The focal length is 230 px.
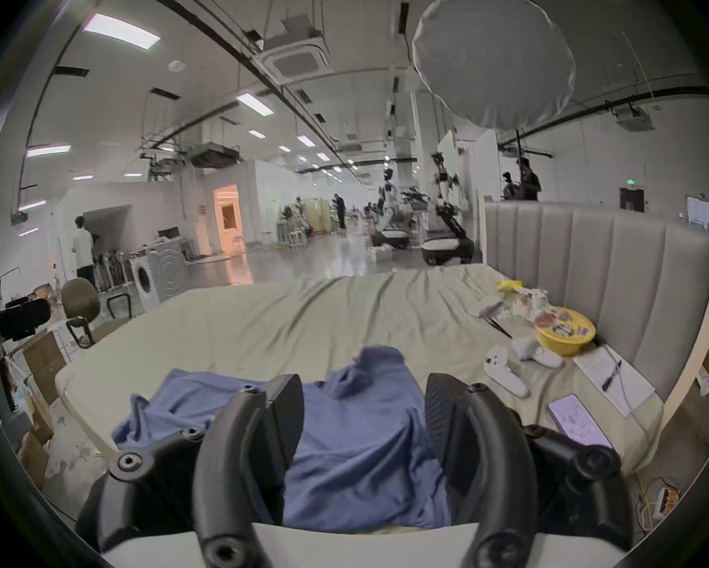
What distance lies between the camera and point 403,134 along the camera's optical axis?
6.457 m

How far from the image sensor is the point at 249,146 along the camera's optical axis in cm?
651.6

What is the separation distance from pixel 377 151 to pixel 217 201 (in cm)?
595.2

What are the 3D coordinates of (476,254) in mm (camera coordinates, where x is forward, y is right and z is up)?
(3125, 1851, 443)

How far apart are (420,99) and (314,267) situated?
5486mm

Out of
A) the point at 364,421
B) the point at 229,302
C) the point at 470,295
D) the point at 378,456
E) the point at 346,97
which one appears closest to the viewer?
the point at 378,456

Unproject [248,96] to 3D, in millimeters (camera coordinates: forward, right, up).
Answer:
(3098, -2107, 3586)

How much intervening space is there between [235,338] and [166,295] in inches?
96.64

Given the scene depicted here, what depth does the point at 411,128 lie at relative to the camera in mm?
6183

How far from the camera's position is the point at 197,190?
6.370 m

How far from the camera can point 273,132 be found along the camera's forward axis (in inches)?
255.52

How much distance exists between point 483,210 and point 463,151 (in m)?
3.392

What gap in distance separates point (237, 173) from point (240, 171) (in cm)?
11.8

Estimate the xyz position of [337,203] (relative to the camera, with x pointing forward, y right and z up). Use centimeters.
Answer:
(722.6, -56.7, 266.5)

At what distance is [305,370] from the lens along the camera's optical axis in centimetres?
51.7

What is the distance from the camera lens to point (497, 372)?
390 mm

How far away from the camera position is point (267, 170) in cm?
690.9

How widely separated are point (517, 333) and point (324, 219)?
740.6 cm

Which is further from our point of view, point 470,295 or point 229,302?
point 229,302

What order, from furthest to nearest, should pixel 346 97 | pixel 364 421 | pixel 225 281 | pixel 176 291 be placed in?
pixel 346 97
pixel 225 281
pixel 176 291
pixel 364 421

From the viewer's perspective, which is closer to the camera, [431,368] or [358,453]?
[358,453]

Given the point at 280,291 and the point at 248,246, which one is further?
the point at 248,246

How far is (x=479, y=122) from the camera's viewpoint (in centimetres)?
93.8
